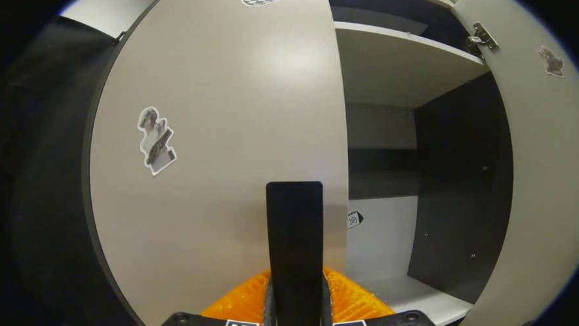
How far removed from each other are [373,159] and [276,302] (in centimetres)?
34.2

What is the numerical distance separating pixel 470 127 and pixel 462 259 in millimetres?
250

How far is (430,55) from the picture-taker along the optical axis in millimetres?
154

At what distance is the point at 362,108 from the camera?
1.203 feet

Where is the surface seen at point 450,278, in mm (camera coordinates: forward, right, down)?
(235, 290, 232)

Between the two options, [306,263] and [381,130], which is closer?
[306,263]

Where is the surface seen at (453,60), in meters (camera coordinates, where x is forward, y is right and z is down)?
(0.149, 0.176, -0.135)

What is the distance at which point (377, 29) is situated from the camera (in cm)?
13.2

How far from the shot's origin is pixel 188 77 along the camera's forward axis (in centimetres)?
12.6

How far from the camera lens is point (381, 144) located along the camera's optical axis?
0.37 m

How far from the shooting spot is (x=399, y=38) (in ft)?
0.44

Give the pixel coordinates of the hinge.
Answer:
(481, 39)

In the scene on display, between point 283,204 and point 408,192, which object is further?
point 408,192

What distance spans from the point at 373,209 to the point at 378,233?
6.7 centimetres

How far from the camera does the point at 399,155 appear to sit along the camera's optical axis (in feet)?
1.24

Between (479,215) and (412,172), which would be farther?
(412,172)

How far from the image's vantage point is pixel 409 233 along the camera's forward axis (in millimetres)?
395

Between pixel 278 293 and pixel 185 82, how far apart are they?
163 millimetres
